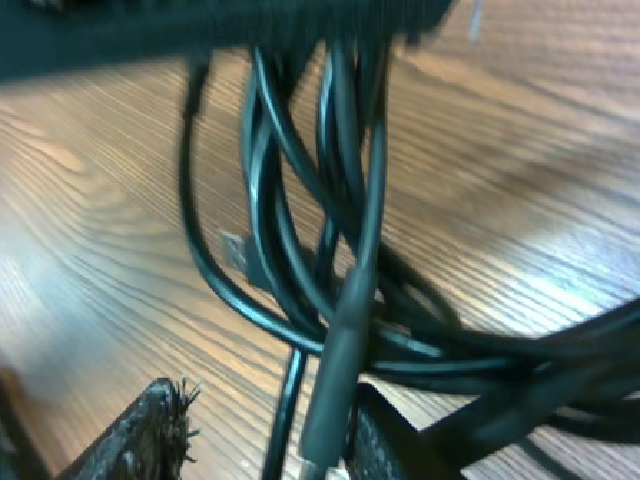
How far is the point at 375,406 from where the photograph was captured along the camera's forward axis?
0.271ft

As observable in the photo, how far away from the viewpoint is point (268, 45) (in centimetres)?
7.7

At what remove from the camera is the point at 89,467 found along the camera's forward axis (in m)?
0.058

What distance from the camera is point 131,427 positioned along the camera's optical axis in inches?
2.70

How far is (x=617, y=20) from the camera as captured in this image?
21.7cm

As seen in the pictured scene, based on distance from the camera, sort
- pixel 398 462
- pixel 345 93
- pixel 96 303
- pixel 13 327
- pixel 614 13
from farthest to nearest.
pixel 13 327 > pixel 96 303 > pixel 614 13 > pixel 345 93 > pixel 398 462

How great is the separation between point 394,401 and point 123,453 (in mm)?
180

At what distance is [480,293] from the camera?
21.8 cm

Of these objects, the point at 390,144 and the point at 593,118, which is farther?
the point at 390,144

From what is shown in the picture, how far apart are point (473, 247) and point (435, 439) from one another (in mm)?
146

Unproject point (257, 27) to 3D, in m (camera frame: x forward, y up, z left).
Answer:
(0.074, 0.034, 0.010)

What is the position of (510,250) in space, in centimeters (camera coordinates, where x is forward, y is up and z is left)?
(21.6, -0.4, -8.4)

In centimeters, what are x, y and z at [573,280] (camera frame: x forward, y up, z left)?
(20.3, -1.6, -10.4)

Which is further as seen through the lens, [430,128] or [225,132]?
[225,132]

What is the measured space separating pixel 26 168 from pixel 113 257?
0.191 meters

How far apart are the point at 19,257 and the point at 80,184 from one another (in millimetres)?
102

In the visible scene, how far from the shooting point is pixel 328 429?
8.6 centimetres

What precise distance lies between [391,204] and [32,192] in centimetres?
36.6

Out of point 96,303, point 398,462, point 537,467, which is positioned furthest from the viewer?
point 96,303

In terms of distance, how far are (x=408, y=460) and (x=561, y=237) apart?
172 mm

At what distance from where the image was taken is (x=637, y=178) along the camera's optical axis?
20.1 cm

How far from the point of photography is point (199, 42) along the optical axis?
7.3cm

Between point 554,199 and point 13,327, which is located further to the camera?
point 13,327
